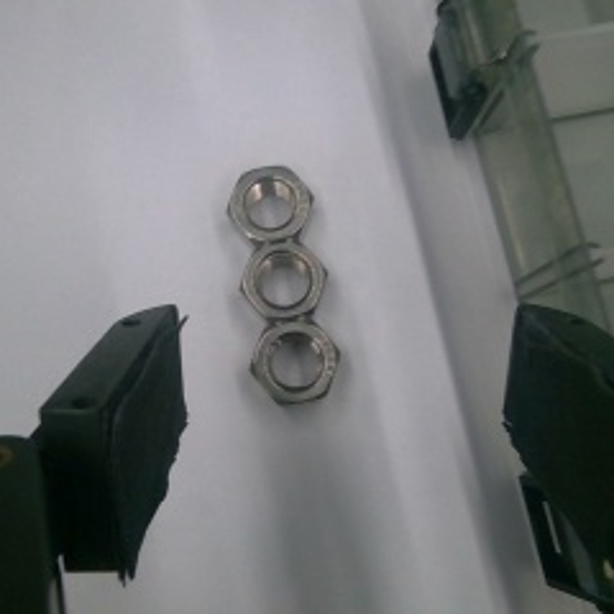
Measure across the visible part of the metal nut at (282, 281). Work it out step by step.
True span ≈ 2.1 cm
Edge pixels: (241, 281), (323, 281)
Apparent span = 323 − 241 = 82 px
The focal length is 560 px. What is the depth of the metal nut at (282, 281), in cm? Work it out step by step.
Distance from the camera = focal length × true span ÷ apparent span = 560 × 2.1 ÷ 82 = 14.3 cm
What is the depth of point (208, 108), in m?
0.165
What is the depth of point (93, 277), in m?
0.158
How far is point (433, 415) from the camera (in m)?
0.151
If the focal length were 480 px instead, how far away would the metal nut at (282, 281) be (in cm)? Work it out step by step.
Distance from the camera = focal length × true span ÷ apparent span = 480 × 2.1 ÷ 82 = 12.3 cm
